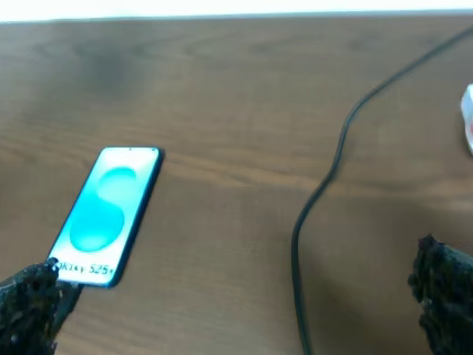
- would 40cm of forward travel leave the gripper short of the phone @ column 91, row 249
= no
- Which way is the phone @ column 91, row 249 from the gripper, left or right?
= left
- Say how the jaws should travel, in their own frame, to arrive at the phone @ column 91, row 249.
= left by 11.7cm, then down by 14.1cm, then forward by 18.6cm
